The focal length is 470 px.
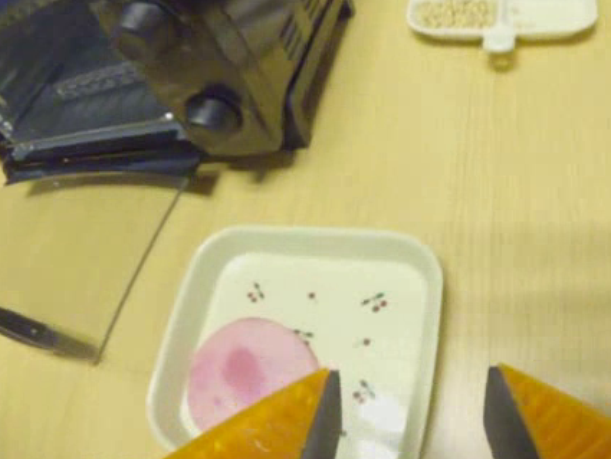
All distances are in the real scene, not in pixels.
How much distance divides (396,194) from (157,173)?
0.182 m

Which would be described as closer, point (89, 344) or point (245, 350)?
point (245, 350)

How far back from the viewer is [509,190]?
0.772 feet

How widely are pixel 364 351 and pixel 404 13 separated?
1.090 feet

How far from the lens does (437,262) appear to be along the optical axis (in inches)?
8.40

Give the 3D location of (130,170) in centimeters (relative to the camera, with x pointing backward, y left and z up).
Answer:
(-35.2, 14.3, 5.0)

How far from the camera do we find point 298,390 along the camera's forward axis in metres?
0.135

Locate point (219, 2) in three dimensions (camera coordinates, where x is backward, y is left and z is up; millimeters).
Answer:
(-220, 53, 136)

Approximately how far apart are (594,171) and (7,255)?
0.528m

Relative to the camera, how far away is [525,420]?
10.2cm

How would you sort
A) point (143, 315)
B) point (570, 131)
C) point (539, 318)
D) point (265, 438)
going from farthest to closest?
1. point (143, 315)
2. point (570, 131)
3. point (539, 318)
4. point (265, 438)

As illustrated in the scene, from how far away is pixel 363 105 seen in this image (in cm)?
32.0

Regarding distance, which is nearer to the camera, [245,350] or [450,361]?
[450,361]

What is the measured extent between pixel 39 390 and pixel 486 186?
0.365 metres

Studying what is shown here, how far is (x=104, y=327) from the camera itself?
0.991 feet

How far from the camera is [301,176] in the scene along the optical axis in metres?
0.305

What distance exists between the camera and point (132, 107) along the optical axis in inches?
15.40

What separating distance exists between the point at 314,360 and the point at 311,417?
107 millimetres

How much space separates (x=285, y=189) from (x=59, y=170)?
0.810 ft

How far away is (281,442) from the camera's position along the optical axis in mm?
106

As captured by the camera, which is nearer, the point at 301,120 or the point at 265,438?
the point at 265,438

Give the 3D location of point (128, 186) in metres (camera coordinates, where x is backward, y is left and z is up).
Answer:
(-0.377, 0.154, 0.039)

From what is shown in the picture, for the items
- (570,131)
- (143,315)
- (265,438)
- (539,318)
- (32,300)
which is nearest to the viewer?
(265,438)
